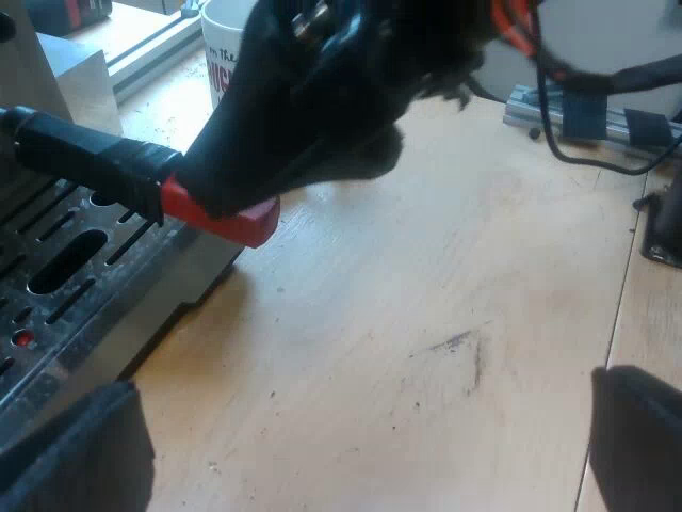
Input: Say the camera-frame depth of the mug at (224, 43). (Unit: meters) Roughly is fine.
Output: About 0.51 m.
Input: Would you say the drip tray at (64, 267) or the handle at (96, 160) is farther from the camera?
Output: The drip tray is the farther one.
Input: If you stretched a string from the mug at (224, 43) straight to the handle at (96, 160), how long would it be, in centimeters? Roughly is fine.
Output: roughly 27 cm
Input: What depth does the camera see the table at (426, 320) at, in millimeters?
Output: 424 mm or so.
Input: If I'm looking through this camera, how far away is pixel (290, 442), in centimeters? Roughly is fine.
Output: 36 cm, roughly.
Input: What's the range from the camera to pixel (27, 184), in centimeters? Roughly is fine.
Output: Maybe 41 cm.
